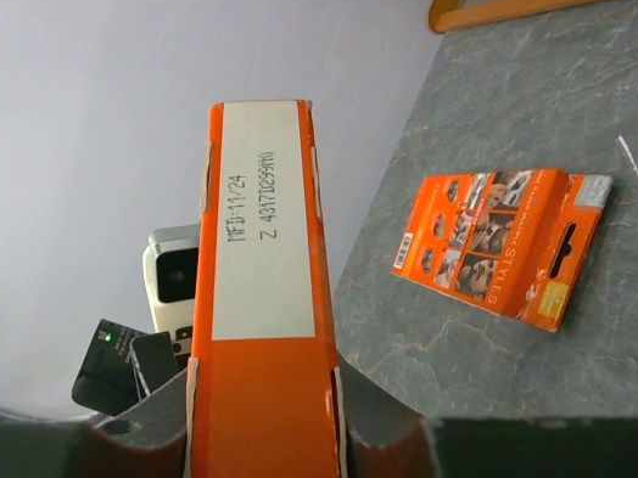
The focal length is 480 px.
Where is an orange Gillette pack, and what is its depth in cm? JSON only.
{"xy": [494, 240], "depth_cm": 32.8}
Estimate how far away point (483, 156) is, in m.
0.420
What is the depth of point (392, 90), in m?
0.645
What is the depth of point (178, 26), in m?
0.616
